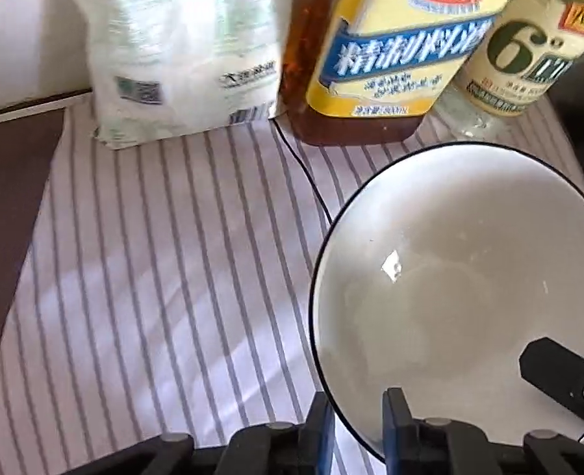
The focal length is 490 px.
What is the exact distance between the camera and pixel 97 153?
0.247 m

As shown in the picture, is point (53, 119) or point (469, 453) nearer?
point (469, 453)

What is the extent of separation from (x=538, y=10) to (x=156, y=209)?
0.690 ft

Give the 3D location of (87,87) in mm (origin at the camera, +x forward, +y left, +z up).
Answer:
(261, 121, 90)

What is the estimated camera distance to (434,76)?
0.730ft

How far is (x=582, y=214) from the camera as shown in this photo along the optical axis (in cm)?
15.7

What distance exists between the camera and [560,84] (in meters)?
0.369

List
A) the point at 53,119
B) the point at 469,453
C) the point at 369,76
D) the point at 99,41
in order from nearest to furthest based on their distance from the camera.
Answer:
the point at 469,453, the point at 99,41, the point at 369,76, the point at 53,119

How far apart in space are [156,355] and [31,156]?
5.16 inches

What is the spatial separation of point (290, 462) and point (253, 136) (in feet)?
0.666

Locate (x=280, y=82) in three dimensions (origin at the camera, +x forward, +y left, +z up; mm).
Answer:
(260, 7, 85)

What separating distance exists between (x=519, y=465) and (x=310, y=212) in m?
0.186

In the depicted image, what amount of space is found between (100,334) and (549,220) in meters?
0.198

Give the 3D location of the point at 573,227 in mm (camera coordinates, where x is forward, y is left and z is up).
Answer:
(159, -102, 6)

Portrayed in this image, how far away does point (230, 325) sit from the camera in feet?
0.744

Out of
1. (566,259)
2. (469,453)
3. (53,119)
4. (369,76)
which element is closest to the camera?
(469,453)

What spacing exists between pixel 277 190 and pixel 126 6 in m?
0.122

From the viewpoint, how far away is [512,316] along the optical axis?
174 millimetres

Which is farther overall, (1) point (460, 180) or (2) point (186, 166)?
(2) point (186, 166)

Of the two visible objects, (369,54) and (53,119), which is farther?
(53,119)

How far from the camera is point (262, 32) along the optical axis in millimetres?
214

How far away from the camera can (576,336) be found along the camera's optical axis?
0.157 m

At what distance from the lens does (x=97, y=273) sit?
22.4 cm
